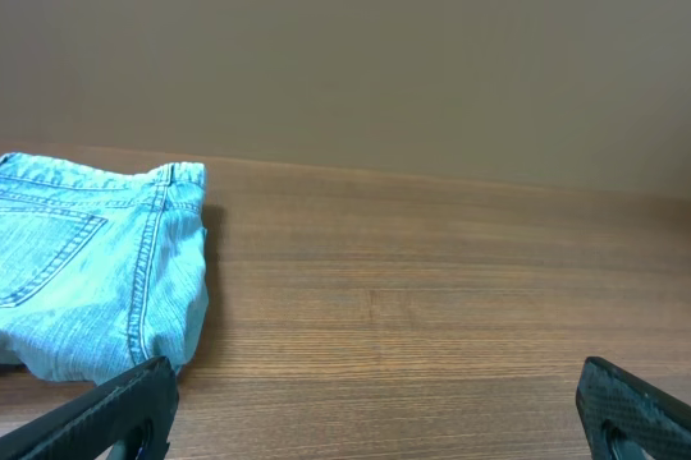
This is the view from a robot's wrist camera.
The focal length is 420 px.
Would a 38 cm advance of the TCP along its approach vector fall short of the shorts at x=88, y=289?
no
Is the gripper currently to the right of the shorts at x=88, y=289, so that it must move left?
yes
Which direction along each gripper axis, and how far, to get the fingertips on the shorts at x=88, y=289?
left by 19.4 cm; down by 8.3 cm; forward by 15.7 cm
